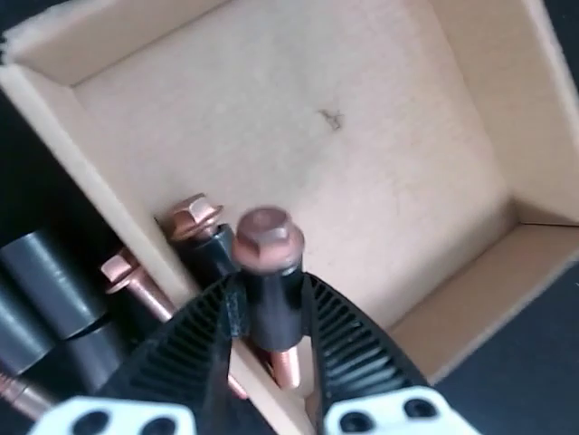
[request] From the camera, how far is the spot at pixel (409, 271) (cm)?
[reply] 19.1 cm.
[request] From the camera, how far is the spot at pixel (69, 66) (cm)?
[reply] 12.7 cm.
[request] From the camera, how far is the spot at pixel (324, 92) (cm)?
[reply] 16.9 cm.
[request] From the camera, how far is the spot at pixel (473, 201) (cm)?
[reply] 19.8 cm.
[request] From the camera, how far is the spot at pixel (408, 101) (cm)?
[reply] 18.1 cm.
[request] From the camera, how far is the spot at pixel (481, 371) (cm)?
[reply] 20.3 cm.
